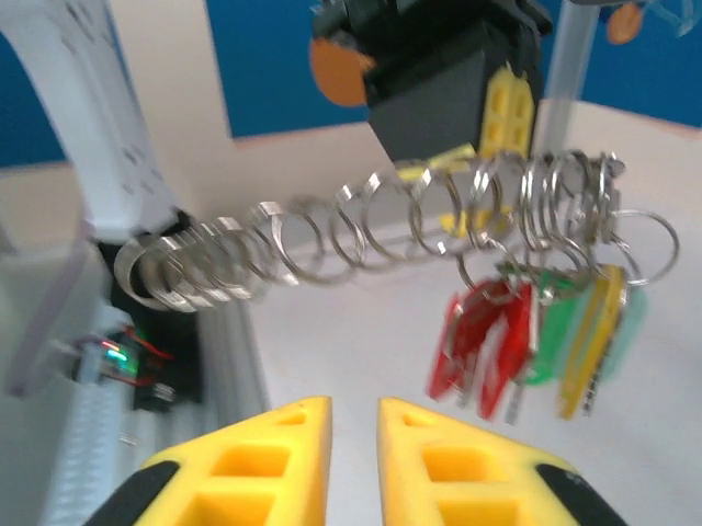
Out of the spot at (465, 146) and the spot at (227, 251), closest to the camera is the spot at (227, 251).
Of the spot at (360, 27) and the spot at (587, 147), the one farther from the camera is the spot at (587, 147).
The spot at (117, 399) sits 408 millimeters from the camera.
